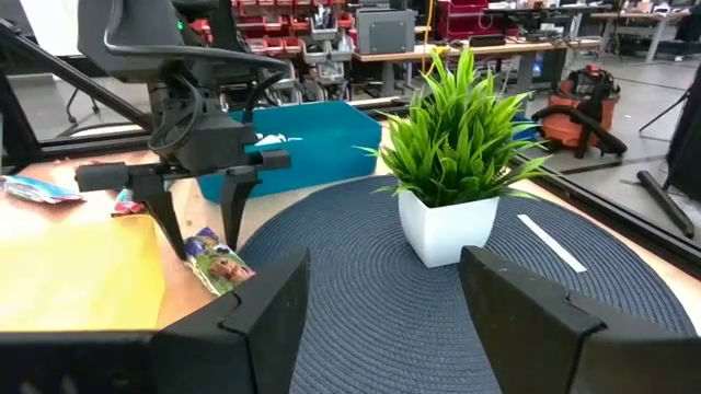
distant one of the spot at pixel (586,268), the potted plant seen at (455,164) = spot at pixel (586,268)
the spot at pixel (411,224)/the spot at pixel (305,53) farther from lens = spot at pixel (305,53)
depth at the bar seen at (220,263) (centimetres) = 31
estimated depth of the spot at pixel (236,124) (centimetres) = 29
camera range to the spot at pixel (6,269) (centimetres) = 35
line length the potted plant seen at (455,164) to the bar seen at (220,263) (centimetres) = 21
the spot at pixel (44,373) z distance from camera (centimetres) = 4
